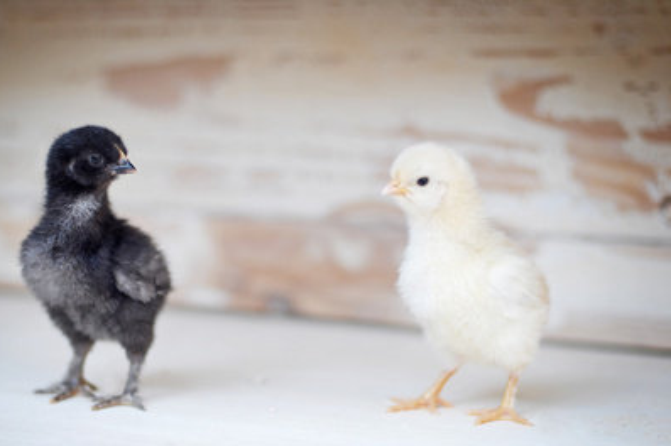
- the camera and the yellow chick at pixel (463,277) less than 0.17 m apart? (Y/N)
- N.
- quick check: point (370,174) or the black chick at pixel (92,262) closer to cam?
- The black chick at pixel (92,262) is in front.
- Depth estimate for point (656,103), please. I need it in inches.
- I'd estimate 19.7 in.
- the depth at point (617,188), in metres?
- Somewhere near 0.515 m.
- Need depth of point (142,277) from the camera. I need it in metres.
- The camera is 0.412 m from point (142,277).
